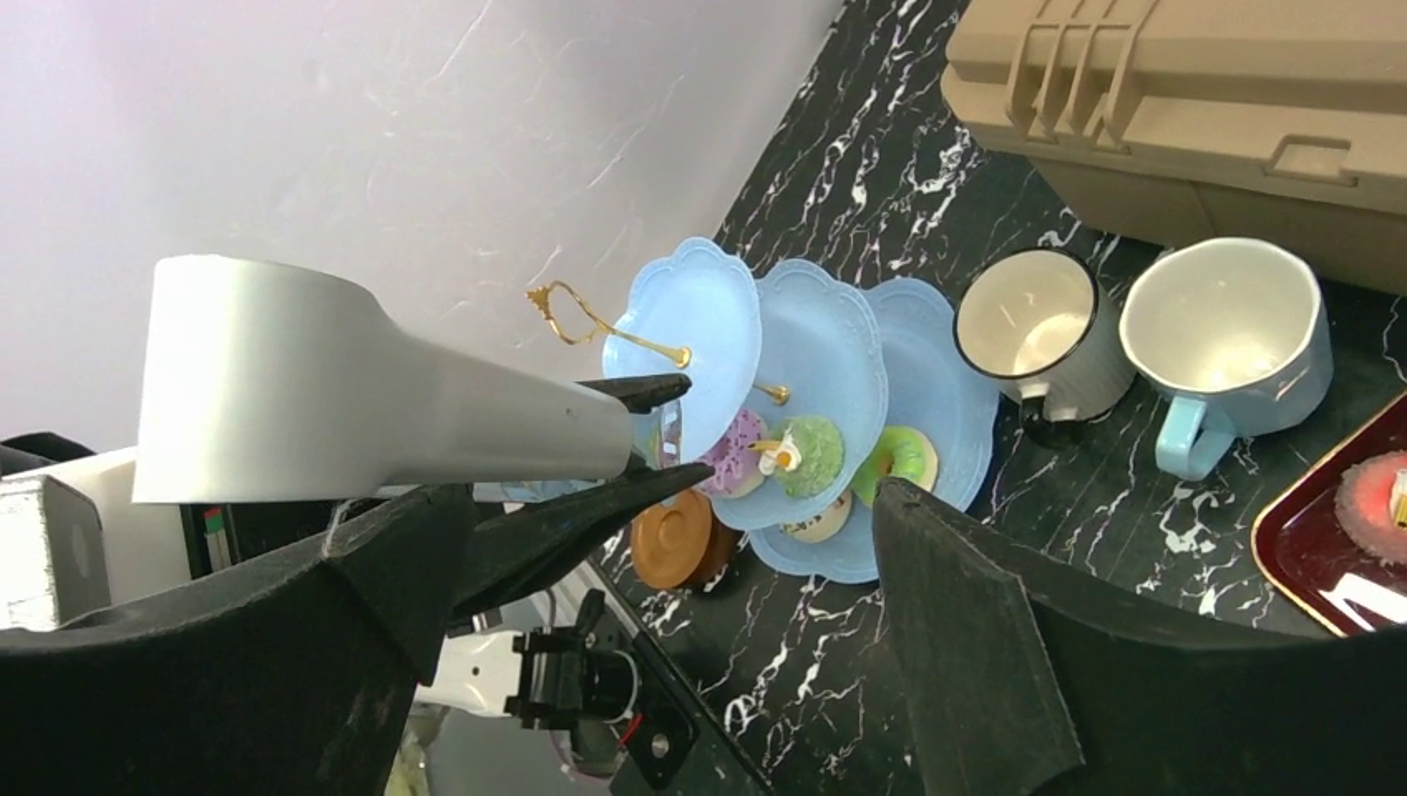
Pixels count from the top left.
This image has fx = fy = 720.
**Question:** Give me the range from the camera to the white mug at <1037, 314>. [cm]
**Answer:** 44 cm

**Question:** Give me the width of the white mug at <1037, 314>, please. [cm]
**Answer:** 8 cm

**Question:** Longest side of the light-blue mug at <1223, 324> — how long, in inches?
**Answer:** 4 in

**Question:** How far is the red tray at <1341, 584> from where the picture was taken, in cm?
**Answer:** 37 cm

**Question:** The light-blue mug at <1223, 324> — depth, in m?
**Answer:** 0.35 m

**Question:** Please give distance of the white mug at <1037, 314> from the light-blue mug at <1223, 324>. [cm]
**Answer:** 10 cm

